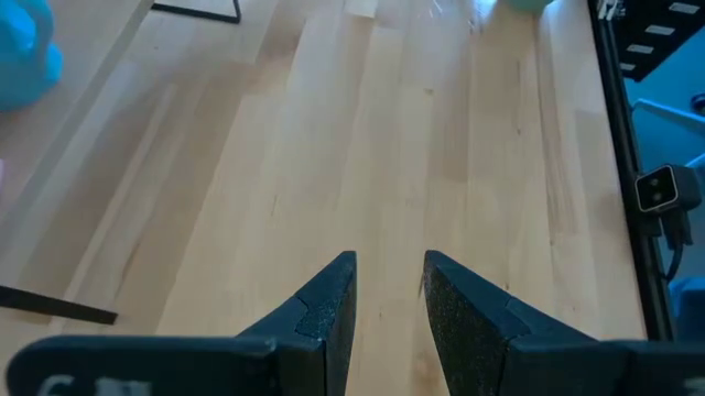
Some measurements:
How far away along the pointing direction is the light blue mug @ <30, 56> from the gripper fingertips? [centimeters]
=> About 14.3 centimeters.
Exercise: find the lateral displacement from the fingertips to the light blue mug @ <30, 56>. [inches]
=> That's 8.5 inches left.
